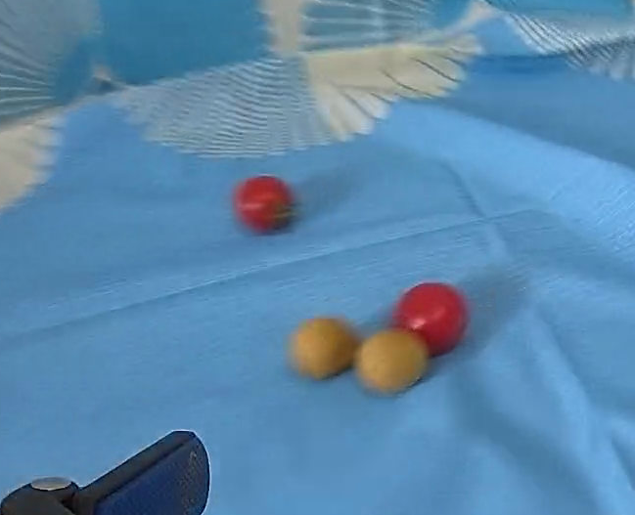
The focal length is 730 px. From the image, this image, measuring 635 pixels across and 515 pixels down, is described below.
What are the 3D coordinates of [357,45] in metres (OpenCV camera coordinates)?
(0.027, -0.159, 0.535)

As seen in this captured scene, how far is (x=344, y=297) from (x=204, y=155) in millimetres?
175

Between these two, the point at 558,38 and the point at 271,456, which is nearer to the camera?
the point at 271,456

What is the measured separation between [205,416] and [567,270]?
17.1cm

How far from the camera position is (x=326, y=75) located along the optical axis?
50.0 cm

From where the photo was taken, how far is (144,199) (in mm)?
435

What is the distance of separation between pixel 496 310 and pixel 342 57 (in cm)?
26.4

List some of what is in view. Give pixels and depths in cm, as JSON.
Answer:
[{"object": "loose fruits", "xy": [378, 344], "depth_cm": 28.7}]

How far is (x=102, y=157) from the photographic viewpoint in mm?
476

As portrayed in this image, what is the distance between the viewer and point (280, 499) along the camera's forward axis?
0.25 m

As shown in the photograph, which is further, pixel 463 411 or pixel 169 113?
pixel 169 113

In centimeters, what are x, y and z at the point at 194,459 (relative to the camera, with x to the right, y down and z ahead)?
(-2.3, 3.5, 12.6)

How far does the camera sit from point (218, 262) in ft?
1.22

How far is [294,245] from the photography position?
372 millimetres

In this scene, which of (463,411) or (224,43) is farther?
(224,43)

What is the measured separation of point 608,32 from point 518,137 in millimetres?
168

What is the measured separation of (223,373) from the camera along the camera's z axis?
310mm

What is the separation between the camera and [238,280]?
0.36 meters
